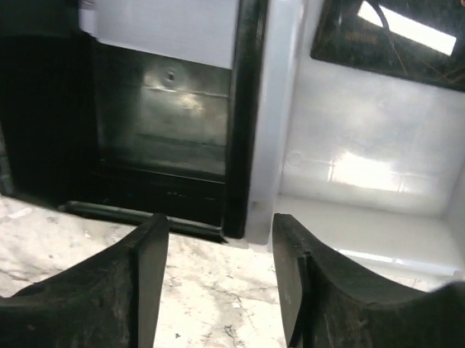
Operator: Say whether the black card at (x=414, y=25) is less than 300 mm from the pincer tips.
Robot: Yep.
